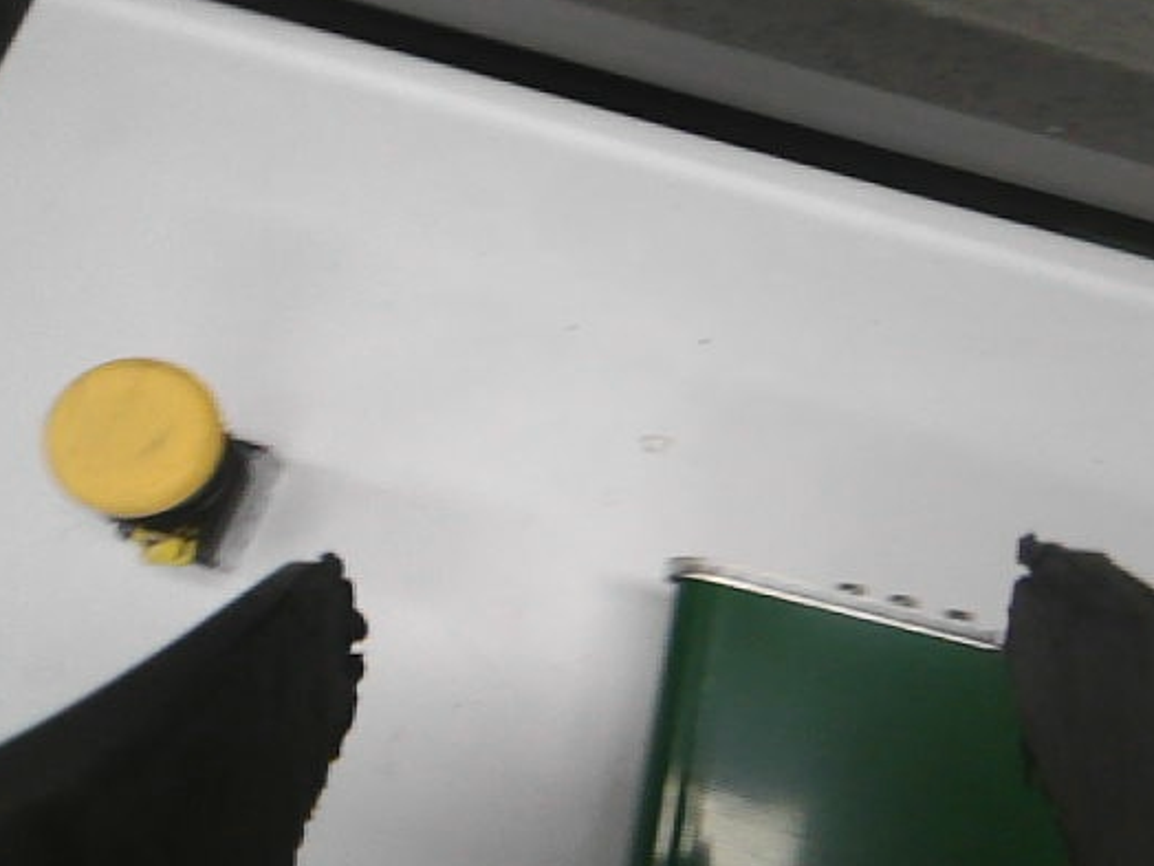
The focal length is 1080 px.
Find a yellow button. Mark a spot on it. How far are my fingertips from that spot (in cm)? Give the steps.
Where the fingertips would meet: at (679, 689), depth ~ 11.6 cm
Yellow button: at (135, 435), depth ~ 24.8 cm
Ahead = object depth - fingertip depth = 24.8 - 11.6 = 13.2 cm
Right of the fingertips ~ -12.3 cm
Down from the fingertips ~ -2.1 cm
Straight-line distance = sqrt(ahead**2 + right**2 + down**2) = sqrt(13.2**2 + (-12.3)**2 + (-2.1)**2) = 18.2 cm
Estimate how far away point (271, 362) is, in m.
0.334
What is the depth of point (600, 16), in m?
0.348
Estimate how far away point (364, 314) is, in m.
0.344
